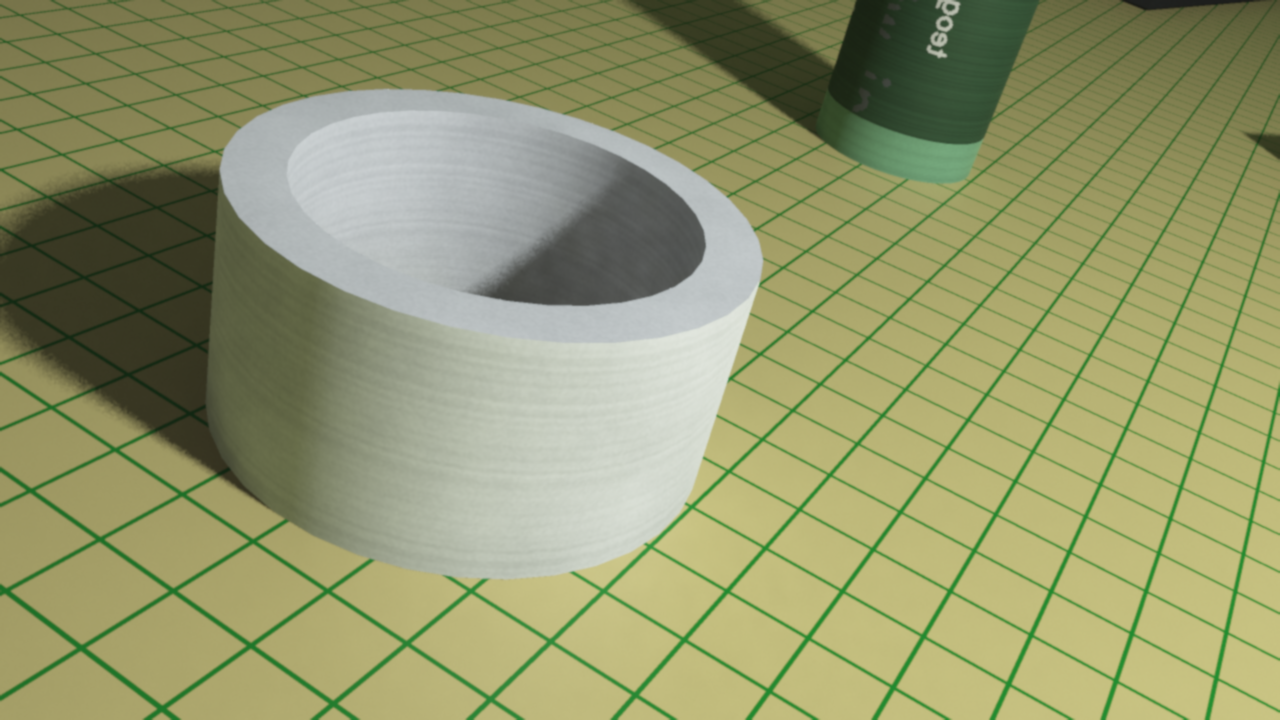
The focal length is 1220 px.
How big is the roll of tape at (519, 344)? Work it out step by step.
Real size ≈ 9.0 cm
Opposite edges: (212, 295), (727, 378)
Size in the image = √((727 - 212)² + (378 - 295)²) = 522 px
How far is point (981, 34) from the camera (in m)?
0.398
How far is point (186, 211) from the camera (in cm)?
28.7
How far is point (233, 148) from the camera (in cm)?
21.2
